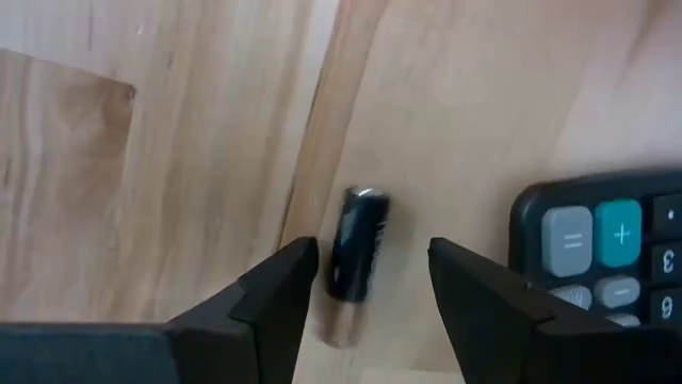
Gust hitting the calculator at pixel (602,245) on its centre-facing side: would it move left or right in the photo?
right

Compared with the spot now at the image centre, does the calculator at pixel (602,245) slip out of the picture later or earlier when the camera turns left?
earlier

